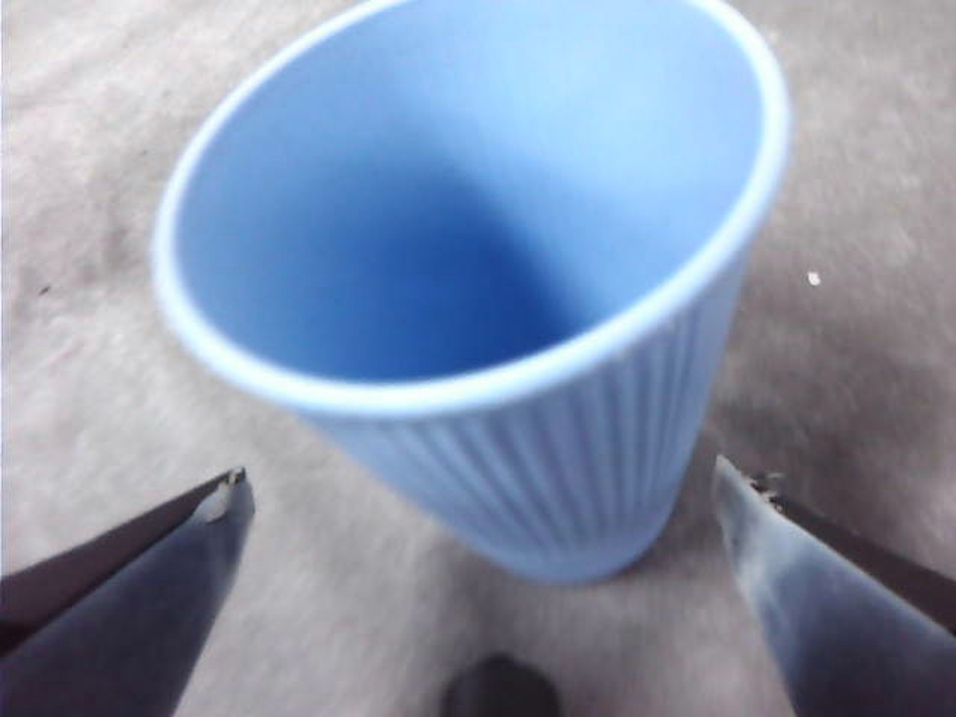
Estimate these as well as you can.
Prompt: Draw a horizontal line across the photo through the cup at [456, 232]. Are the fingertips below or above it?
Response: Below.

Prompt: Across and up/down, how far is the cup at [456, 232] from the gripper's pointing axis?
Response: Left by 0.3 inches; up by 1.8 inches.

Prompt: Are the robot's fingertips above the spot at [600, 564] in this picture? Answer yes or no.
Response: Yes.

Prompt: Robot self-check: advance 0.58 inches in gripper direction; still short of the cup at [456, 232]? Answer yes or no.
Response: Yes.

